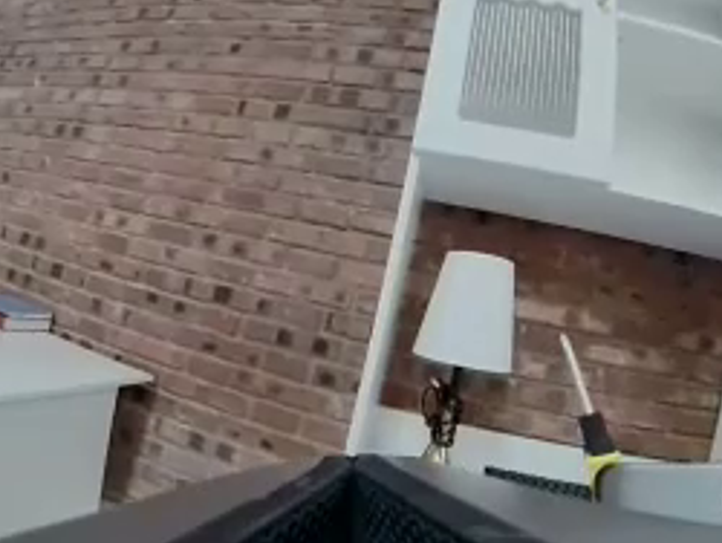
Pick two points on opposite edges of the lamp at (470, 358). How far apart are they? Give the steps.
Real size ~ 13.1 cm
Edge pixels: (425, 358), (512, 358)
Apparent size = 512 - 425 = 87 px
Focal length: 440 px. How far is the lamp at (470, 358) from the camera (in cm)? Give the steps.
Distance = focal length * real size / apparent size = 440 * 13.1 / 87 = 66.3 cm
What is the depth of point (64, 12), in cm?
129.6
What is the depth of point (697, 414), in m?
0.764
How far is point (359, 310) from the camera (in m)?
0.942
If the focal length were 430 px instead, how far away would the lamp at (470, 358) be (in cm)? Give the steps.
Distance = focal length * real size / apparent size = 430 * 13.1 / 87 = 64.7 cm
